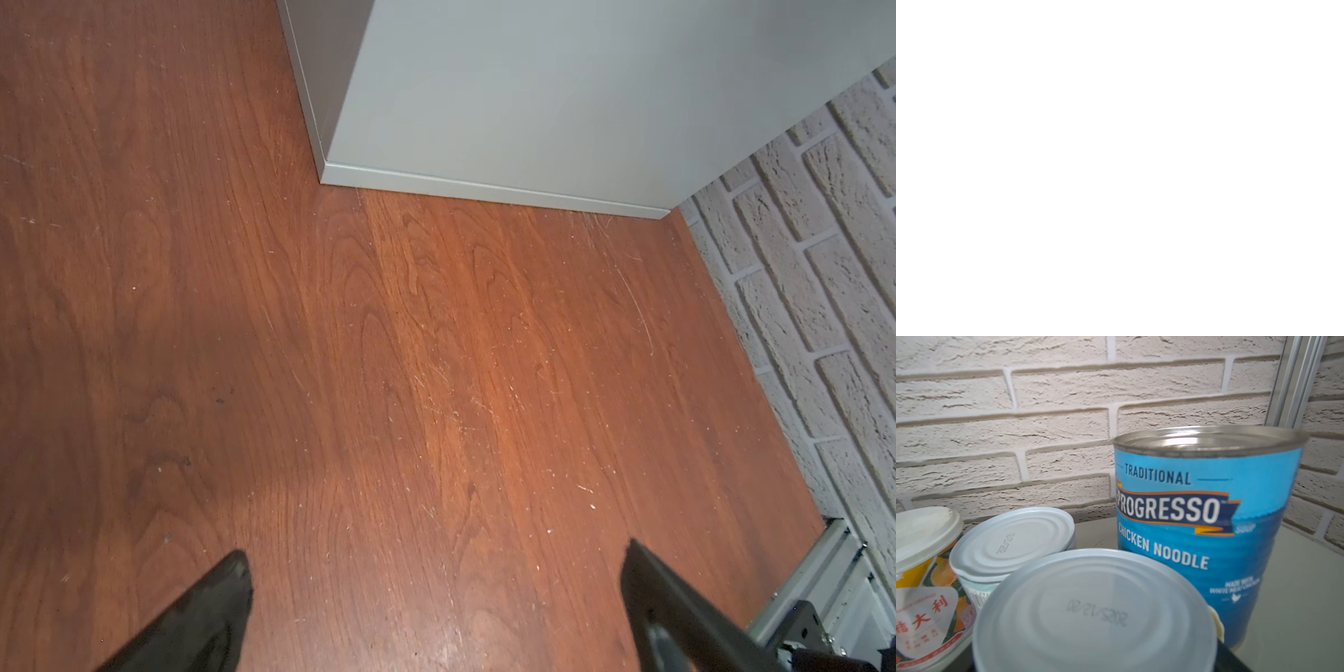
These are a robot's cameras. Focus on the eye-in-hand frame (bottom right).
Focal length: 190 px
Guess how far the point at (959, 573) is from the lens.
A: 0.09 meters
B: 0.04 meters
A
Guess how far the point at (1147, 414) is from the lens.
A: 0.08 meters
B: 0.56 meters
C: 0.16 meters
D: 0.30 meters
D
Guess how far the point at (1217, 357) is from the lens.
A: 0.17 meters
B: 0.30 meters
B
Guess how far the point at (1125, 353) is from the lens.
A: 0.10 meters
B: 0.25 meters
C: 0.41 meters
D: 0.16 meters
B
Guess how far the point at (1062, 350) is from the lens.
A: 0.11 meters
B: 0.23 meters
B
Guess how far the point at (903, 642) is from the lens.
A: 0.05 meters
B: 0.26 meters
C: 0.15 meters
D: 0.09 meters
D
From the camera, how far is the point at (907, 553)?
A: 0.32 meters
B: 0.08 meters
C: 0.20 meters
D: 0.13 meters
B
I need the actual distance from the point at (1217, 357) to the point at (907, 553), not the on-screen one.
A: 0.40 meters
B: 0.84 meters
A
